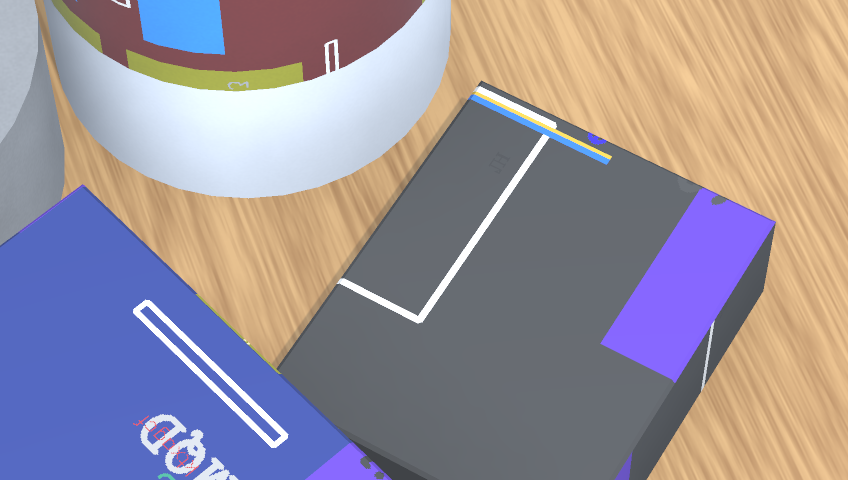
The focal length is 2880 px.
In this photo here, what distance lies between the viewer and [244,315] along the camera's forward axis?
1.970ft

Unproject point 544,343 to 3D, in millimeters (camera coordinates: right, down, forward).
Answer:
(24, 20, 563)

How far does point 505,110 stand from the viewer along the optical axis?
0.593 m

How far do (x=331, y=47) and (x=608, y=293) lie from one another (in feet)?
0.244

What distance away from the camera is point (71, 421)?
1.709 feet

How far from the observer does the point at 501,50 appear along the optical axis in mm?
636

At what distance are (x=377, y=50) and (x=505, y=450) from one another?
0.091 meters

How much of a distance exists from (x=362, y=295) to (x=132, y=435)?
0.069 meters

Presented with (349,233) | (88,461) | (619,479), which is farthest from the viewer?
(349,233)

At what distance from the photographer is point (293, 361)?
56.2 centimetres

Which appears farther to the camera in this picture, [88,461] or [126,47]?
[126,47]

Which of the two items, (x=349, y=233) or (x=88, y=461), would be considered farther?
(x=349, y=233)

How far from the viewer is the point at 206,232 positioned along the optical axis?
0.611 metres

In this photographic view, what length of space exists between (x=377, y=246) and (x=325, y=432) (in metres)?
0.066

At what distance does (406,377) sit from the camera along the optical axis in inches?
22.03

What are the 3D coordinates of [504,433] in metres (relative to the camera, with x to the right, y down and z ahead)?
(0.015, 0.037, 0.553)

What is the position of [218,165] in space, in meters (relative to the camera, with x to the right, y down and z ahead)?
(-0.043, -0.016, 0.606)

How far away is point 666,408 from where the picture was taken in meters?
0.563

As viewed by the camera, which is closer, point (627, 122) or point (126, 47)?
point (126, 47)

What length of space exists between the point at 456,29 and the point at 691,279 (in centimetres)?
9.9

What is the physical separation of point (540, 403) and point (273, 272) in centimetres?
7.8

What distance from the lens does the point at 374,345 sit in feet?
1.848

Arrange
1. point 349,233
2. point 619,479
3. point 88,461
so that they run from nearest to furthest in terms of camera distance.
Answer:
point 88,461 < point 619,479 < point 349,233
